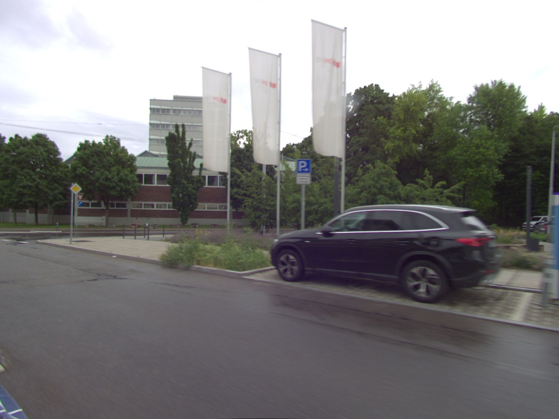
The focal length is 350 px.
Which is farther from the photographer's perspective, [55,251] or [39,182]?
[39,182]

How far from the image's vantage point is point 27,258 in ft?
37.5

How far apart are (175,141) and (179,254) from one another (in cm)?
3726

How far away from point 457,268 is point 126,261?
9.35 m

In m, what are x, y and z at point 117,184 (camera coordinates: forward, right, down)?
(40.48, -19.19, -2.84)

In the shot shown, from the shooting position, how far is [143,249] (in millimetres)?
13916

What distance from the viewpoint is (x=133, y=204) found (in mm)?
49432

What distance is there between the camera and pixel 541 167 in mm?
44873

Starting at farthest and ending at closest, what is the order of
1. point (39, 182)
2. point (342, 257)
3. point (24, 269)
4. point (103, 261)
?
point (39, 182) > point (103, 261) > point (24, 269) > point (342, 257)

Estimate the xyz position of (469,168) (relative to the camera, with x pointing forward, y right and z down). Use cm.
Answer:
(4398, 2323, -492)

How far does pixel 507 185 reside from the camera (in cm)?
4635

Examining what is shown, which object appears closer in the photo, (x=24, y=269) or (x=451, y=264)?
(x=451, y=264)

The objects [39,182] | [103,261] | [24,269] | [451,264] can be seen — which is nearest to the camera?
[451,264]

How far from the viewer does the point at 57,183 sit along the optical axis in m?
46.5

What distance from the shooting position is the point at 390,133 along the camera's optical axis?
50.2 metres

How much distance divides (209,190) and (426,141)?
3197cm

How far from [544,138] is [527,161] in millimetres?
3677

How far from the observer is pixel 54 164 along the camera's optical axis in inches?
1822

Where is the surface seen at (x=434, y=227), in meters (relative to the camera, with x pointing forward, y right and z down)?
(6.16, 2.66, 0.31)

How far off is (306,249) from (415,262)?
223cm

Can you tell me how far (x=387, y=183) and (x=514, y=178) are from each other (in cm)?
3213

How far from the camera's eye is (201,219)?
1931 inches

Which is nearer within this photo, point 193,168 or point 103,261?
point 103,261
